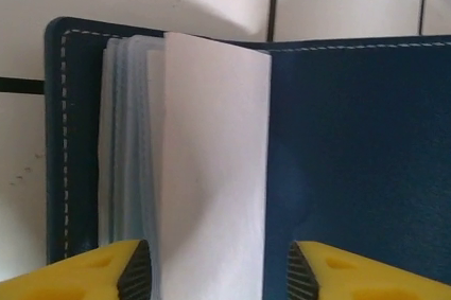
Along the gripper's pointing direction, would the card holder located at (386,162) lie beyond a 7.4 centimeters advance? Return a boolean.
false

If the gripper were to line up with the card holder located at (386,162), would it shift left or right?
right

